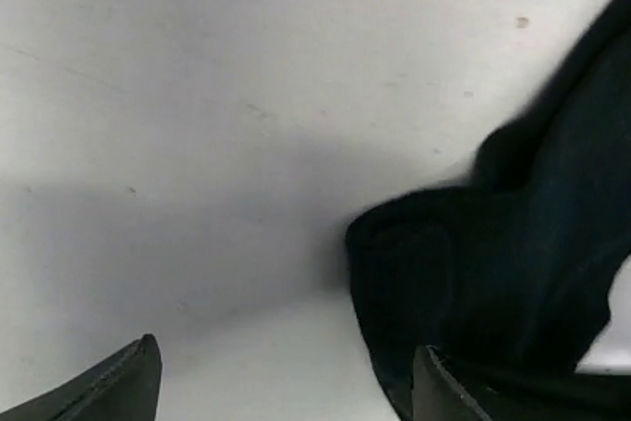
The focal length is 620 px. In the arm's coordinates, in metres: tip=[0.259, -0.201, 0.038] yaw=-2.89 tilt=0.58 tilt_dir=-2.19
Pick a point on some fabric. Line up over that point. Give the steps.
Fabric: at (492, 268)
Going straight down, the gripper lands at: (242, 300)
Gap right in the picture ≈ 0.077 m
Gap up in the picture ≈ -0.001 m
Picture right, in the arm's axes = (cos(yaw), sin(yaw)) = (cos(-2.89), sin(-2.89)) = (-0.969, -0.249)
Picture up, in the arm's axes = (-sin(yaw), cos(yaw)) = (0.249, -0.969)
Move = gap right × picture right + gap up × picture up = 0.077 × (-0.969, -0.249) + (-0.001) × (0.249, -0.969) = (-0.075, -0.018) m
Target = tip + move = (0.259, -0.201) + (-0.075, -0.018) = (0.184, -0.219) m
Distance to move = √((-0.075)² + (-0.018)²) = 0.077 m
Lined up to begin with (within 0.02 m)? 0.077 ≥ 0.02, so no
